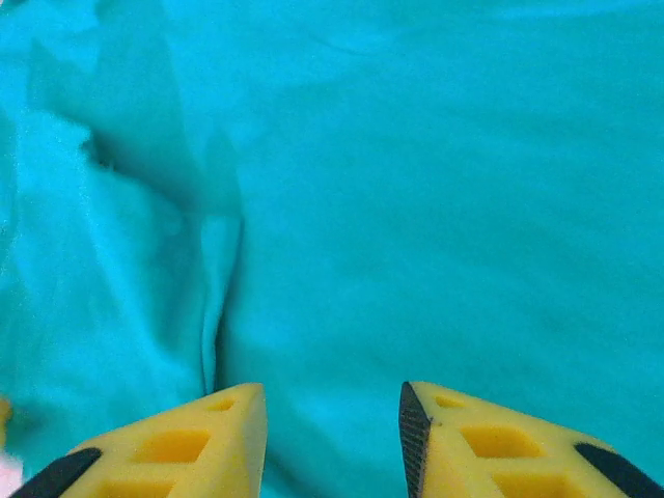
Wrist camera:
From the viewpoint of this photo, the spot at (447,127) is 0.122m away.
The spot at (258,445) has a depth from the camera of 0.086m.
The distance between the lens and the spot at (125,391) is 0.183m.
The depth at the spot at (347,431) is 0.141m.
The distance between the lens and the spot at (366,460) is 0.139m.
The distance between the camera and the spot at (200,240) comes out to 0.165m.
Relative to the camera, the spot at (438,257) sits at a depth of 0.125m.
